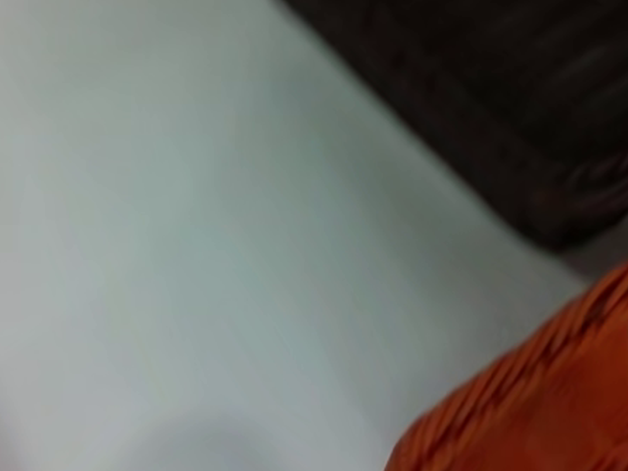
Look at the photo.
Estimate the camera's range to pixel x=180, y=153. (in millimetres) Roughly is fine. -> around 434 millimetres
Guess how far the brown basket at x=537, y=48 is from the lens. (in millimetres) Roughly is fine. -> around 435 millimetres
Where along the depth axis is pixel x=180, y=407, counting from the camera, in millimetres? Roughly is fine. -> around 368 millimetres
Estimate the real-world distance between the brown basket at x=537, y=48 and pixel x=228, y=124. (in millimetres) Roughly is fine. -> around 163 millimetres
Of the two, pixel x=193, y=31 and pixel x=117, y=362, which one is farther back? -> pixel x=193, y=31
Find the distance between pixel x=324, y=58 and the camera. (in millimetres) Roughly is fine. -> around 450 millimetres
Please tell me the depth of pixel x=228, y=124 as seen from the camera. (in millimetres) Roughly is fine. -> around 438 millimetres
